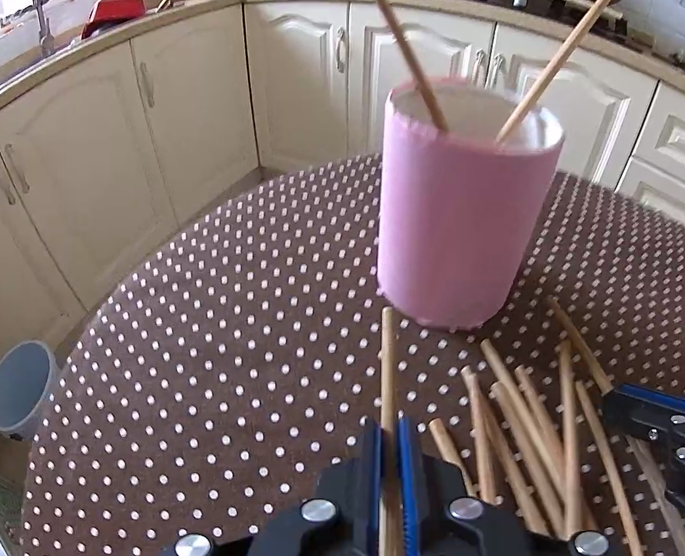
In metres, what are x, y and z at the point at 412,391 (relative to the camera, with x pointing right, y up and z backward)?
(0.033, -0.055, -0.187)

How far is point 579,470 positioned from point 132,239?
4.157ft

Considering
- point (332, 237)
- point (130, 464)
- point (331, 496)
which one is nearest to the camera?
point (331, 496)

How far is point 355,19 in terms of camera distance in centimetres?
96.3

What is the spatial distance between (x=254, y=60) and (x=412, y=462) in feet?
4.66

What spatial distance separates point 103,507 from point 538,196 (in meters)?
0.24

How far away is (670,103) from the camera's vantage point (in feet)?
2.07

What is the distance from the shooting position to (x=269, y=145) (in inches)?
57.67

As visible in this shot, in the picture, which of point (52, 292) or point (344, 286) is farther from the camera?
point (52, 292)

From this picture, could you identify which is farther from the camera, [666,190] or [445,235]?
[666,190]

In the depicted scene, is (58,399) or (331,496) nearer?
(331,496)

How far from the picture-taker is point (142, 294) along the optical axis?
0.778 ft

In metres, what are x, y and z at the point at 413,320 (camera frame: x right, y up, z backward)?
(0.038, -0.023, -0.217)

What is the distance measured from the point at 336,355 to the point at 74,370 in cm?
16.1

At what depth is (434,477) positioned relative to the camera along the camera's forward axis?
8.9 cm

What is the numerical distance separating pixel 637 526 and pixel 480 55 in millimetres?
1015

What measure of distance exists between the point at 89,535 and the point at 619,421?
25.8 centimetres

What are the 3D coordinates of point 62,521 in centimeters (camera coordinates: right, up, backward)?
(-14.6, -11.3, -13.8)

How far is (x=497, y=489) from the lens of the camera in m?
0.15

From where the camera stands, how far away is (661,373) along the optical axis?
0.18 m

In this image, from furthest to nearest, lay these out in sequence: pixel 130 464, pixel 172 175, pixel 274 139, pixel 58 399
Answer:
pixel 274 139 → pixel 172 175 → pixel 58 399 → pixel 130 464

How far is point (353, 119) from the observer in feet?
3.94

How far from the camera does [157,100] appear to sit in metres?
1.01
